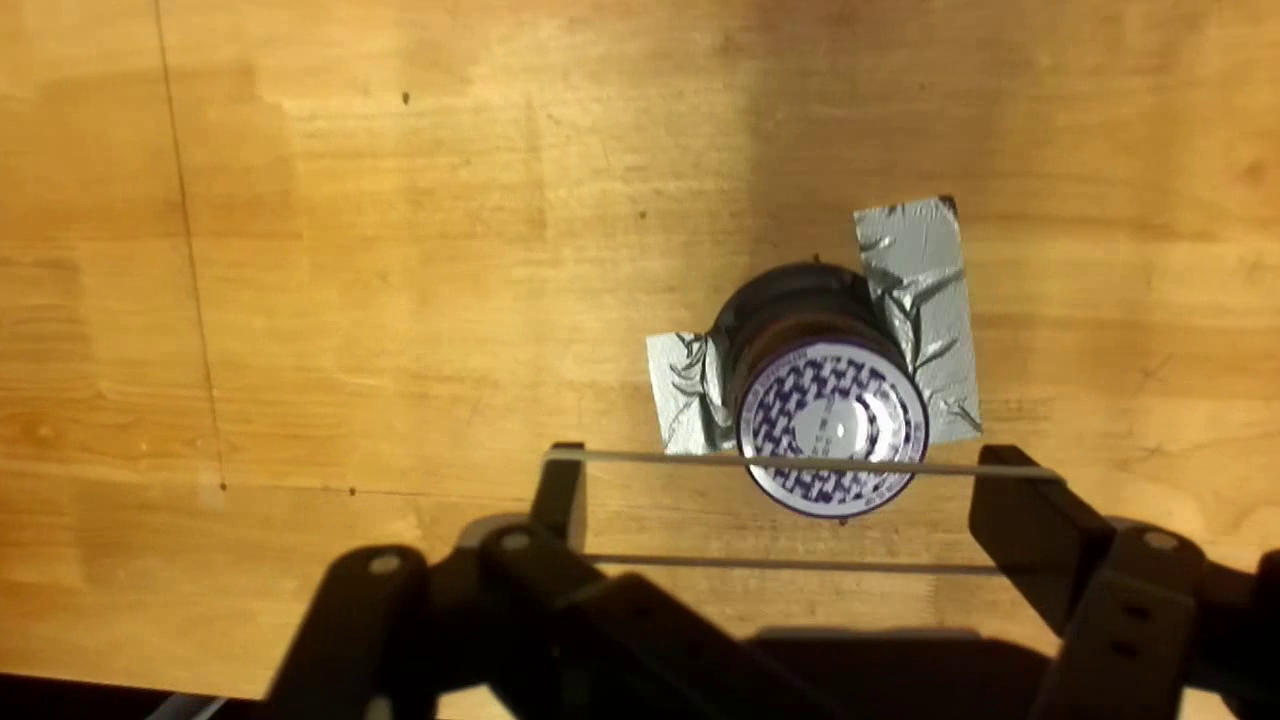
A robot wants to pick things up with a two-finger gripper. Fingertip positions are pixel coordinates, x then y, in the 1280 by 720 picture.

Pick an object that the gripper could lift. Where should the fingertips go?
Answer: [[708, 455], [945, 379]]

